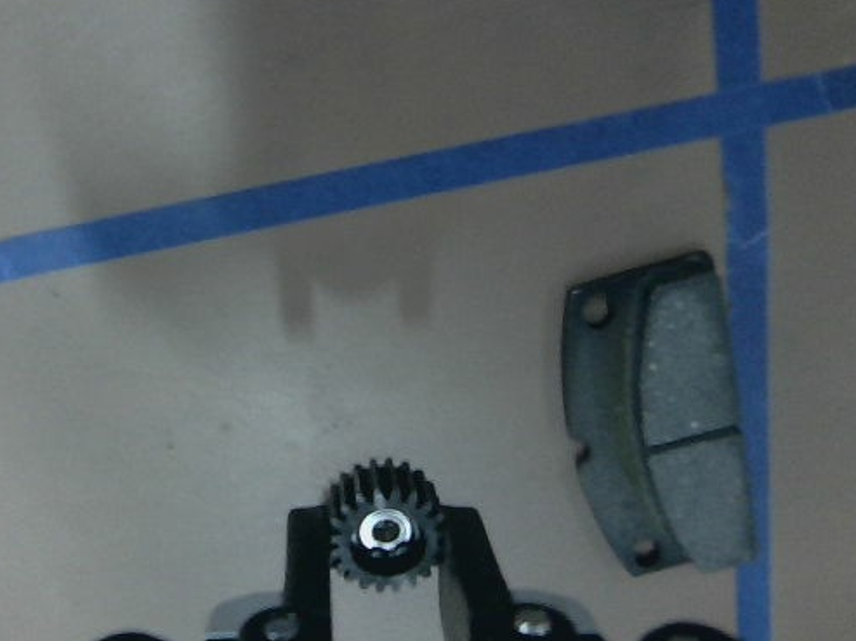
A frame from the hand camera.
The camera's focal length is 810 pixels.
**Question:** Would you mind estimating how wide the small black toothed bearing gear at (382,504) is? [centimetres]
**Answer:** 2.1

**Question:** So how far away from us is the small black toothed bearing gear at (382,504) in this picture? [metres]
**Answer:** 0.150

